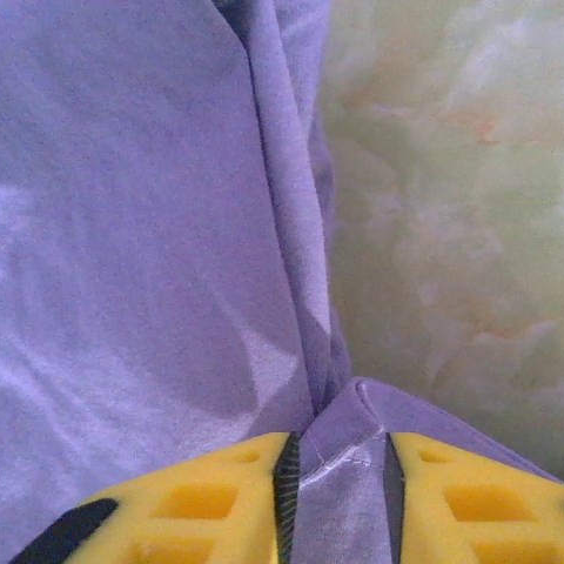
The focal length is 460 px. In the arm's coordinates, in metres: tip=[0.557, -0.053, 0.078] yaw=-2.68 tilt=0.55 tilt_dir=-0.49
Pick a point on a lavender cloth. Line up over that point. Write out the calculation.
Lavender cloth: pixel (148, 320)
Where the gripper would land: (358, 406)
Offset right in the image ≈ -0.046 m
Offset up in the image ≈ 0.020 m
Image right, in the arm's axes = (cos(yaw), sin(yaw)) = (cos(-2.68), sin(-2.68)) = (-0.895, -0.445)
Image up, in the arm's axes = (-sin(yaw), cos(yaw)) = (0.445, -0.895)
Move = offset right × image right + offset up × image up = -0.046 × (-0.895, -0.445) + 0.020 × (0.445, -0.895) = (0.050, 0.003) m
New position = tip + move = (0.557, -0.053) + (0.050, 0.003) = (0.607, -0.050) m
Length of the move = √(0.050² + 0.003²) = 0.050 m
Already lined up (within 0.02 m)? 0.050 ≥ 0.02, so no
